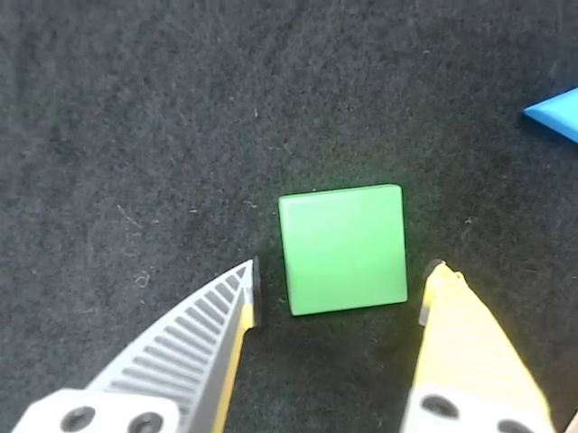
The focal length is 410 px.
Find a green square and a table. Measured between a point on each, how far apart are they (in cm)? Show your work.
Green square: at (340, 244), depth ≈ 12.6 cm
Table: at (135, 136), depth ≈ 12.9 cm
Gap in the image plane ≈ 7.3 cm
Depth gap = 12.9 − 12.6 = 0.3 cm
Distance = √(gap in the image plane² + depth gap²) = √(7.3² + 0.3²) = 7.3 cm
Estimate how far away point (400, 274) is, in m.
0.129
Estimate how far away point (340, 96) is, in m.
0.132
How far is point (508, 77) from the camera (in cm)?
13.5
